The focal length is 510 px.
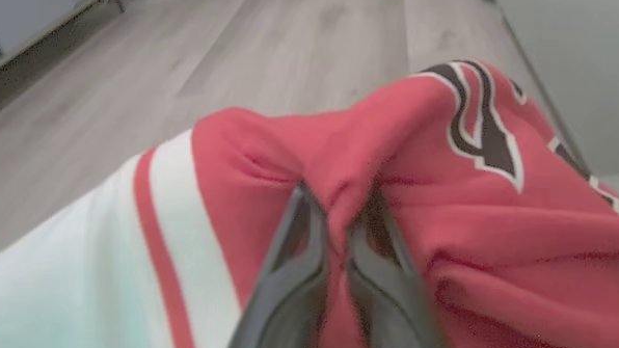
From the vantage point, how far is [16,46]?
1.903 m

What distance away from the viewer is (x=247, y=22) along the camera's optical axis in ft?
6.506

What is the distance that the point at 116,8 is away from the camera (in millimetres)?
2705

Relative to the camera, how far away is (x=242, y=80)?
1.532m

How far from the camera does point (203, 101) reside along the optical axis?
147.4 centimetres

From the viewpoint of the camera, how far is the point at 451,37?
1.394m

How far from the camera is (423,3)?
1.662 m

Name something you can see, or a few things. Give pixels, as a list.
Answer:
- garment (459, 213)

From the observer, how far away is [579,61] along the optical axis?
65.5 cm

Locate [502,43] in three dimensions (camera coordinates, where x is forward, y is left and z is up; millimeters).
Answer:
(1293, -506, 343)

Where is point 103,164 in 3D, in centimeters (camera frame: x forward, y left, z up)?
(132.2, 52.5, 2.4)
